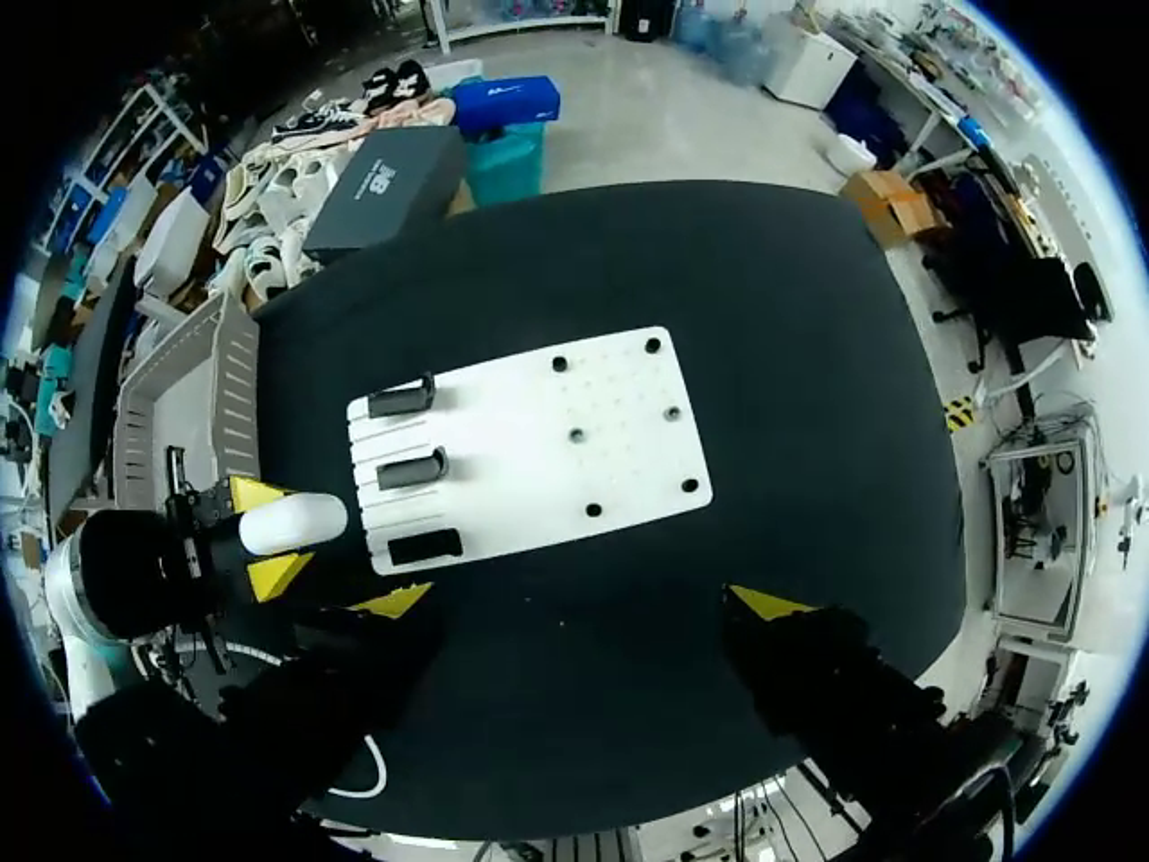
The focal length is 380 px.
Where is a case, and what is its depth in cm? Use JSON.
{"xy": [293, 523], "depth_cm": 12.1}
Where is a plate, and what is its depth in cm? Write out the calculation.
Position in the image: (541, 440)
Endpoints: (503, 358), (547, 545)
Apparent size = sqrt((547 - 503)**2 + (545 - 358)**2) = 192 px
Physical size ~ 15.9 cm
Depth = focal length * physical size / apparent size = 380 * 15.9 / 192 = 31.5 cm
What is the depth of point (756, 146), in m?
1.267
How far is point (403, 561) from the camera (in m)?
0.265
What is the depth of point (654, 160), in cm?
122.4
